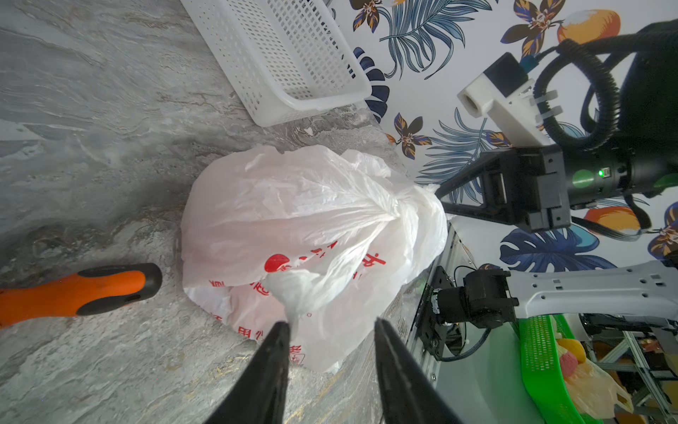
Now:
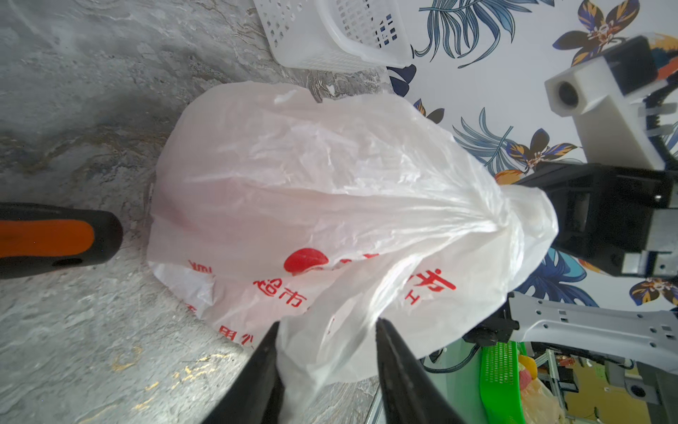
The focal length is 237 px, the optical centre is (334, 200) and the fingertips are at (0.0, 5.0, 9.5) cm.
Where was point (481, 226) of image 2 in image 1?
[382, 217]
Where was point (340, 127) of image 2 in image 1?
[285, 177]
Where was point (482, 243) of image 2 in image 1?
[395, 228]
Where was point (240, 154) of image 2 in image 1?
[229, 208]
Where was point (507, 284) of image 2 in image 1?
[411, 251]
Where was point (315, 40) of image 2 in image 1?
[279, 107]
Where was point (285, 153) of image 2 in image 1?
[254, 201]
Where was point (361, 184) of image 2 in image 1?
[301, 210]
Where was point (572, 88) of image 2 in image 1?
[470, 99]
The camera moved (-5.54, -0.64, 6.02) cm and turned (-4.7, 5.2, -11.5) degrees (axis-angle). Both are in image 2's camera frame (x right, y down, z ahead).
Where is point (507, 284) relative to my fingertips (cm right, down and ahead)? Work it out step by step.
In image 1: (411, 251)
Lens distortion: small
Without the rotation = (411, 251) rotated by (4.7, -5.2, 11.5) degrees = (378, 242)
Shift in x = 378 − 507 = -129 px
Pixels from centre = 378 − 334 = 44 px
Depth = (focal length × move right − pixels from centre × move ahead) / shift = (237 × (-5.54) − 44 × 6.02) / (-129) = (-1312.98 − 264.88) / (-129) = -1577.86 / (-129) = 12.2 cm
Right of the camera ≈ 9.0 cm
Down from the camera ≈ 4.0 cm
From the fingertips = (right, down, depth) − fingertips = (9.0, 4.0, 12.2) − (0.0, 5.0, 9.5) = (9.0, -1.0, 2.7) cm
Is that point where the fingertips would close? no
